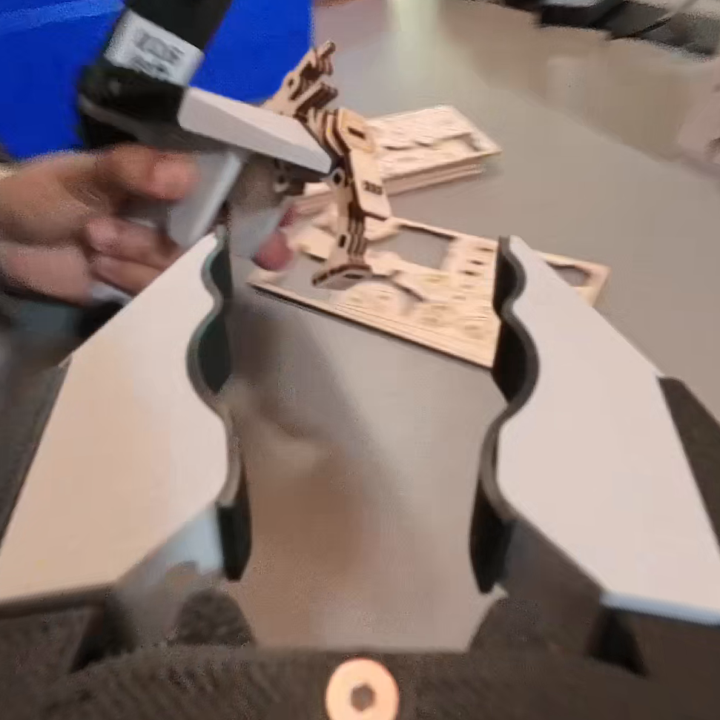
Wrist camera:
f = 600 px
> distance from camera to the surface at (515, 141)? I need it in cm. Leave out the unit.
41.7
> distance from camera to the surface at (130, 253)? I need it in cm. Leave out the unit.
25.7
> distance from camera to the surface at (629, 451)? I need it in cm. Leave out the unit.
7.9
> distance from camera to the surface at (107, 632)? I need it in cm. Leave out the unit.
6.6
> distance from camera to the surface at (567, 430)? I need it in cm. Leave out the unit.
8.2
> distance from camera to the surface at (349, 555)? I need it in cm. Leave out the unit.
21.2
